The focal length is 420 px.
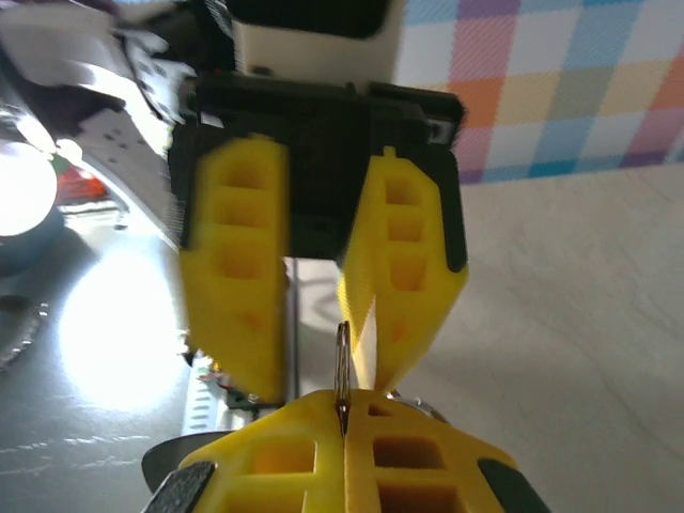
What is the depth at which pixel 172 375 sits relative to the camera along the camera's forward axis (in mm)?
529

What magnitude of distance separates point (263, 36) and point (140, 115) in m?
0.183

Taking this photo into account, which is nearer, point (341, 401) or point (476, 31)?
point (341, 401)

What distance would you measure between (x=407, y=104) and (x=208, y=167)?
0.235ft

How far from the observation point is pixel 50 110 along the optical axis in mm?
357

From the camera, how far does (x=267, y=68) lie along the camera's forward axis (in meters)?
0.146

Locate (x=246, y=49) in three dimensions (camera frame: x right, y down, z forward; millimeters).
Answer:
(-30, -69, 139)

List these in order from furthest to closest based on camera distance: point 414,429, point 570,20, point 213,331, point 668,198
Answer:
point 668,198 → point 570,20 → point 213,331 → point 414,429

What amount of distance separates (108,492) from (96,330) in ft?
0.738

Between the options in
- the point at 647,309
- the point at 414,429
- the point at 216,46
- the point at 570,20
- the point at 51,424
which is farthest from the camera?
the point at 570,20

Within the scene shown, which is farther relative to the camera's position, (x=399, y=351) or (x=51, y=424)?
(x=51, y=424)

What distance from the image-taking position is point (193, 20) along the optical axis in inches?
8.40

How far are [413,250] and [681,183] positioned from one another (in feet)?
2.662

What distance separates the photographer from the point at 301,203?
5.77 inches

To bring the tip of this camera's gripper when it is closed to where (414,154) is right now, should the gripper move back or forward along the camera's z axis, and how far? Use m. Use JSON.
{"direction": "forward", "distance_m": 0.030}

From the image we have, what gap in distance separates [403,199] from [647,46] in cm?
73.9

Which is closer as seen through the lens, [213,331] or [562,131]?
[213,331]

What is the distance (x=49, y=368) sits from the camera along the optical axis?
21.51 inches

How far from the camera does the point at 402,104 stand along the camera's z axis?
0.140 meters

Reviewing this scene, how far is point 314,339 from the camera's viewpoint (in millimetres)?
547

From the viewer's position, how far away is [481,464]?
61 millimetres

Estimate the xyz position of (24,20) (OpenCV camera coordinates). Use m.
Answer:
(-0.226, -0.172, 0.302)

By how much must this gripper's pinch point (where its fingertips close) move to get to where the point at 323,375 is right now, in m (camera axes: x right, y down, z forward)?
(-0.018, 0.108, 0.418)

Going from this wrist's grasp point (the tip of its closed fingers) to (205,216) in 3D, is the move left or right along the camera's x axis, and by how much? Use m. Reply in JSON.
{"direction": "left", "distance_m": 0.033}

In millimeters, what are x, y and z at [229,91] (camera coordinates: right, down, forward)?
(-32, -50, 125)

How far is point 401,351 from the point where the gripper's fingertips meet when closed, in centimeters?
2.0

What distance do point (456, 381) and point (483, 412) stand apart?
4.4 cm
